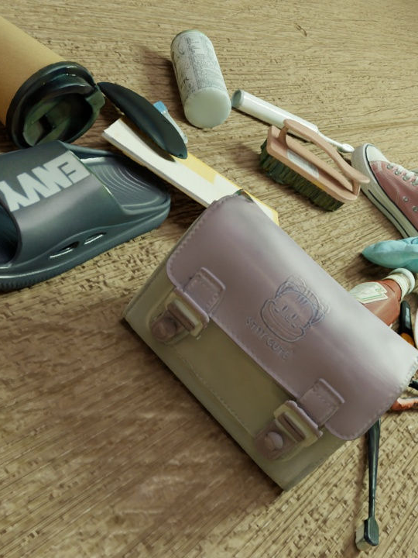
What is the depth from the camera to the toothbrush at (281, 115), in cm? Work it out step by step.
Edges: (232, 96), (351, 153)
Real size parallel to the image plane ≈ 19.3 cm
Size in pixels = √((351 - 232)² + (153 - 96)²) = 132 px
Focal length ≈ 710 px
Distance = focal length × real size / size in pixels = 710 × 19.3 / 132 = 103.8 cm
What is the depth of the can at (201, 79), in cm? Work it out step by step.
Edges: (188, 29), (213, 127)
Real size parallel to the image plane ≈ 12.8 cm
Size in pixels = √((213 - 188)² + (127 - 29)²) = 101 px
Distance = focal length × real size / size in pixels = 710 × 12.8 / 101 = 90.0 cm
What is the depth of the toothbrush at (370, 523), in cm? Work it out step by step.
Edges: (379, 420), (366, 550)
Real size parallel to the image plane ≈ 11.6 cm
Size in pixels = √((379 - 366)² + (550 - 420)²) = 131 px
Distance = focal length × real size / size in pixels = 710 × 11.6 / 131 = 62.9 cm
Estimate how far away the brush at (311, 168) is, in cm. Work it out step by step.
Edges: (266, 138), (359, 193)
Real size parallel to the image plane ≈ 13.9 cm
Size in pixels = √((359 - 266)² + (193 - 138)²) = 108 px
Distance = focal length × real size / size in pixels = 710 × 13.9 / 108 = 91.4 cm
